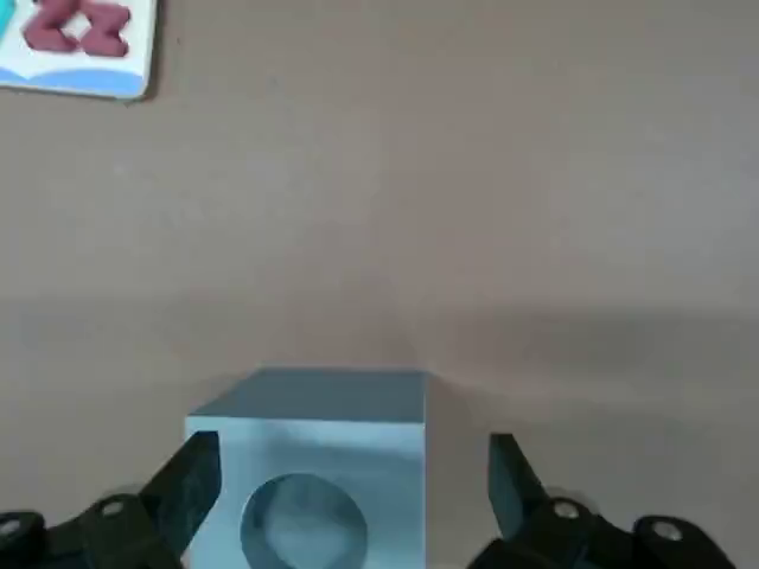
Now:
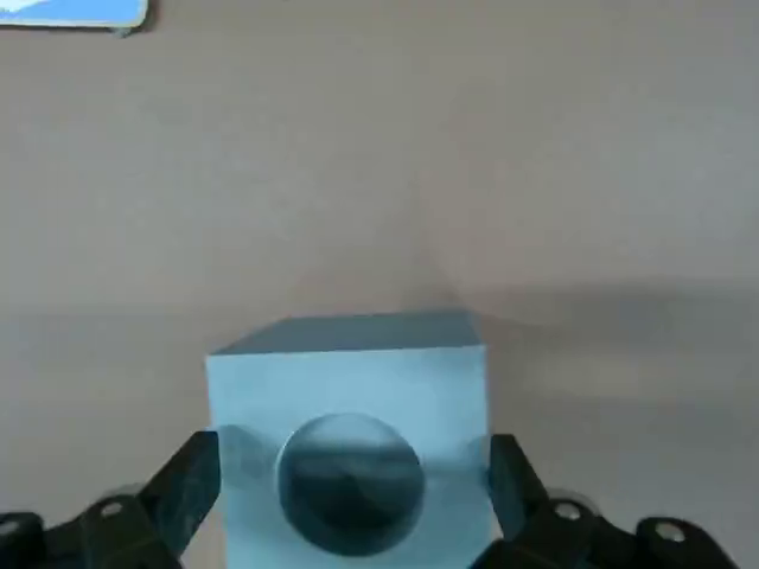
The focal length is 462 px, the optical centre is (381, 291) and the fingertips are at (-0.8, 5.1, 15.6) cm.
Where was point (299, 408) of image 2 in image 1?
[267, 465]
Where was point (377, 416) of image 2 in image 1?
[334, 481]
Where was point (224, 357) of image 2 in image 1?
[203, 417]
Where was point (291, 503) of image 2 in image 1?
[253, 548]
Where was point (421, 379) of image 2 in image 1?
[372, 453]
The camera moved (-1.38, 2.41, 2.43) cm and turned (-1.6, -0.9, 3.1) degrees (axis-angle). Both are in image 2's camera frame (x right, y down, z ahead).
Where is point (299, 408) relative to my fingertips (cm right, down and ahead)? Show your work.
In image 1: (267, 465)
Lens distortion: small
Without the rotation = (267, 465) rotated by (1.6, 0.9, -3.1) degrees = (285, 455)
Disparity in y = 455 - 408 = 47 px
Pixels from centre = 455 - 291 = 164 px
Depth = (focal length * move down - pixels from centre * move ahead) / disparity = (462 * 2.41 - 164 * 2.43) / 47 = (1113.42 - 398.52) / 47 = 714.9 / 47 = 15.2 cm
Right of the camera = (x - centre x) * depth / focal length = (299 - 381) * 15.2 / 462 = -2.7 cm
Down from the camera = (y - centre y) * depth / focal length = (408 - 291) * 15.2 / 462 = 3.8 cm
From the fingertips = (right, down, depth) - fingertips = (-2.7, 3.8, 15.2) - (-0.8, 5.1, 15.6) = (-1.9, -1.3, -0.4) cm
Is that point where the fingertips would close? maybe
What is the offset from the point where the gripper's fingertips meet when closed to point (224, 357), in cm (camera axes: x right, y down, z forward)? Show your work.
In image 1: (203, 417)
Lens distortion: small
Without the rotation = (203, 417) rotated by (1.6, 0.9, -3.1) degrees = (219, 412)
Disparity in y = 412 - 357 = 55 px
Pixels from centre = 412 - 291 = 121 px
Depth = (focal length * move down - pixels from centre * move ahead) / disparity = (462 * 2.41 - 121 * 2.43) / 55 = (1113.42 - 294.03) / 55 = 819.39 / 55 = 14.9 cm
Right of the camera = (x - centre x) * depth / focal length = (224 - 381) * 14.9 / 462 = -5.1 cm
Down from the camera = (y - centre y) * depth / focal length = (357 - 291) * 14.9 / 462 = 2.1 cm
From the fingertips = (right, down, depth) - fingertips = (-5.1, 2.1, 14.9) - (-0.8, 5.1, 15.6) = (-4.3, -3.0, -0.7) cm
Is that point where the fingertips would close? no
